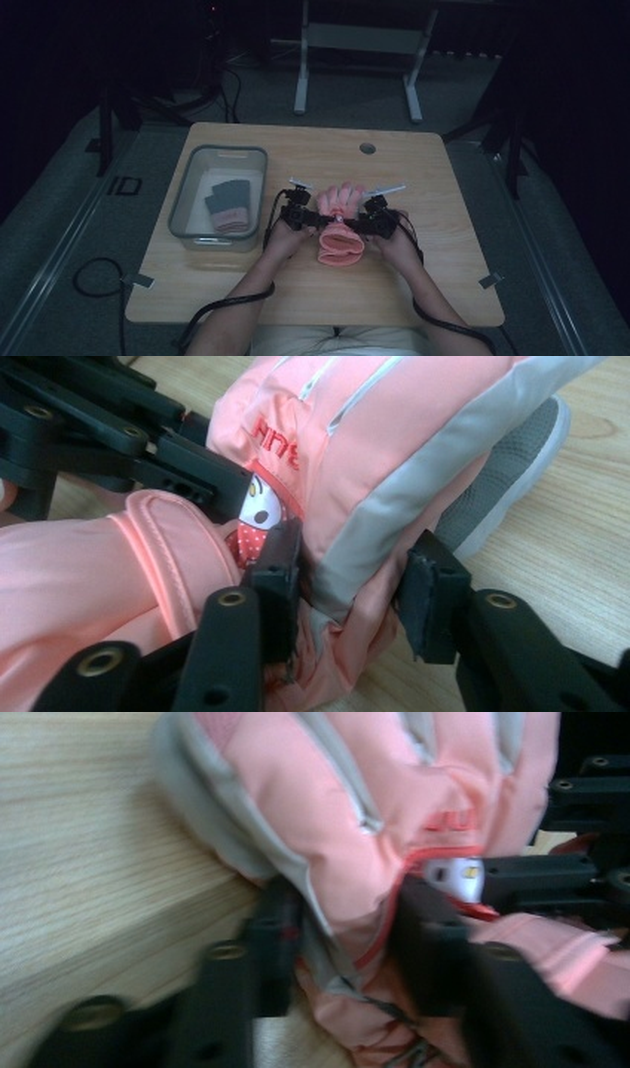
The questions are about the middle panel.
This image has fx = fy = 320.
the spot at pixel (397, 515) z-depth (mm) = 70
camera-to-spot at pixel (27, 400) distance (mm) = 85
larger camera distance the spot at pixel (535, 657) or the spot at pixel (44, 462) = spot at pixel (44, 462)
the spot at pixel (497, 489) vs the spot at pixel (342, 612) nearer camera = spot at pixel (342, 612)
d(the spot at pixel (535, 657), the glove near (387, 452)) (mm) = 45
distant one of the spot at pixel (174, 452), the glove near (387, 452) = spot at pixel (174, 452)
